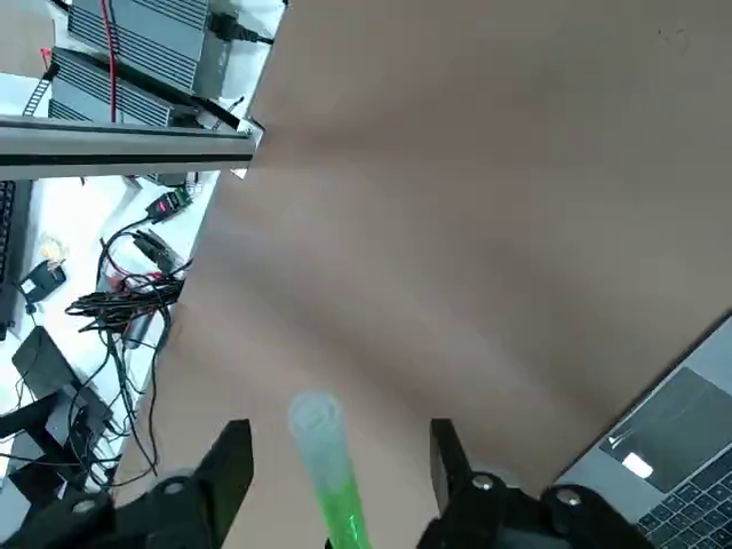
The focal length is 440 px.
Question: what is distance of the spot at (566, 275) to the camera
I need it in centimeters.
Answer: 49.4 cm or so.

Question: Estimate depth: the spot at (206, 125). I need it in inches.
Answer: 25.1 in from the camera.

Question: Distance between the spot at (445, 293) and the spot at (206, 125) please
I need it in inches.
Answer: Straight line: 16.4 in.

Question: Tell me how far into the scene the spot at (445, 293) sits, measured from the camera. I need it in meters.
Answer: I'd say 0.558 m.

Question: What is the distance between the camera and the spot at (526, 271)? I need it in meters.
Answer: Looks like 0.511 m.

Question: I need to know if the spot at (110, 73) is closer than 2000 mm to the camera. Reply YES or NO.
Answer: YES

